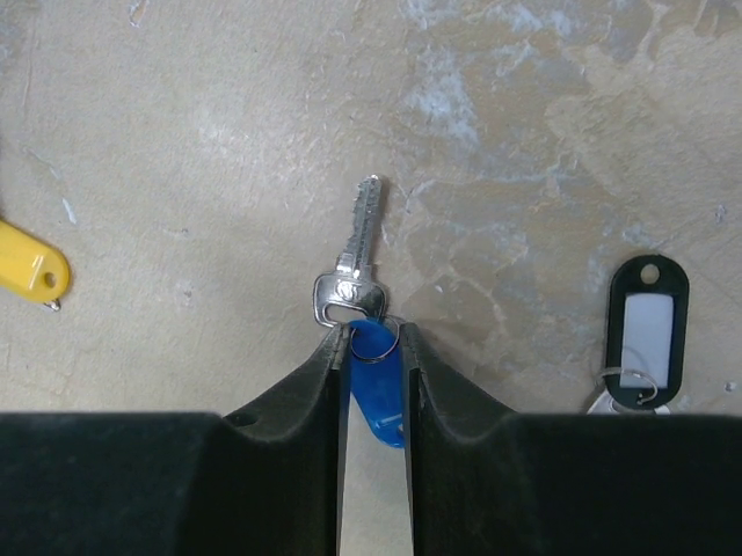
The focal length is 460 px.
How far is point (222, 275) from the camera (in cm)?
16.0
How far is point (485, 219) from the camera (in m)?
0.14
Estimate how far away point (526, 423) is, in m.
0.03
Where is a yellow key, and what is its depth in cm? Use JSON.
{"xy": [35, 271], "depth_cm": 16.7}
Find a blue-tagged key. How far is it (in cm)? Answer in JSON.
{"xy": [375, 365], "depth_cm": 15.1}
